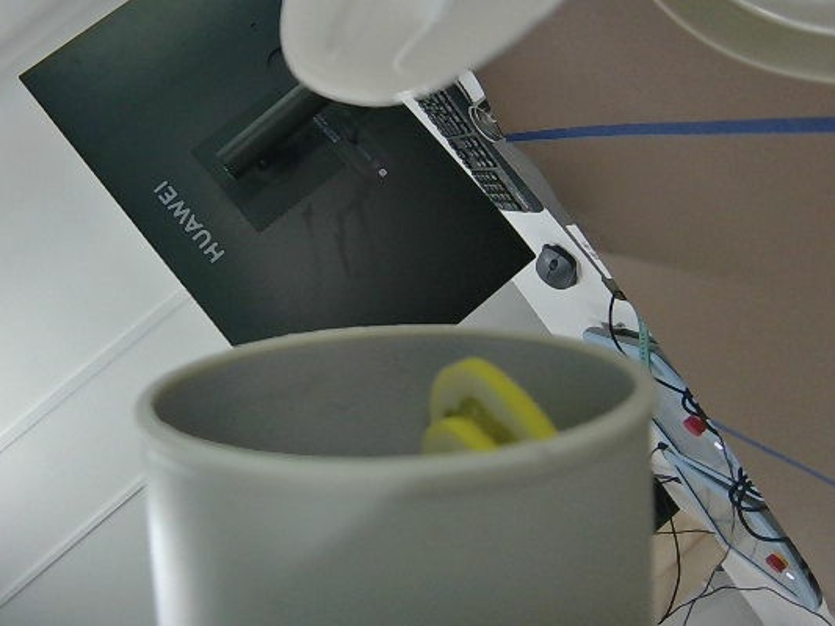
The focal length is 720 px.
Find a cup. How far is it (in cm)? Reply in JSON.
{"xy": [298, 507], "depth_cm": 8.5}
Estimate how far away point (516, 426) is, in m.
0.129
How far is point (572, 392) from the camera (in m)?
0.133
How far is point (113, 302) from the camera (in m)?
2.462
